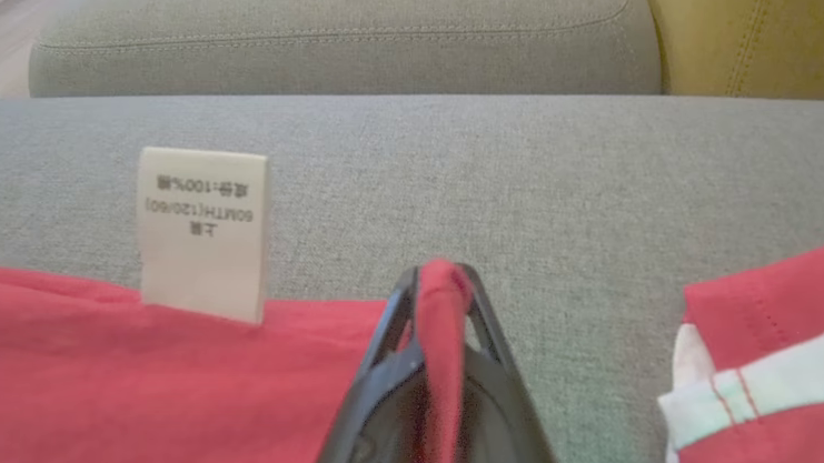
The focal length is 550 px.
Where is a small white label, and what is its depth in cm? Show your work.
Location: (204, 234)
Endpoints: (197, 312), (204, 151)
Size in pixels = sqrt((204 - 197)^2 + (312 - 151)^2) = 161 px
Real size: about 3.2 cm
Distance = focal length * real size / size in pixels = 550 * 3.2 / 161 = 10.9 cm
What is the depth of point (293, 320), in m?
0.112
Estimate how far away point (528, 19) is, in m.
0.415
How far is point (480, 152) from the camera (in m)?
0.224
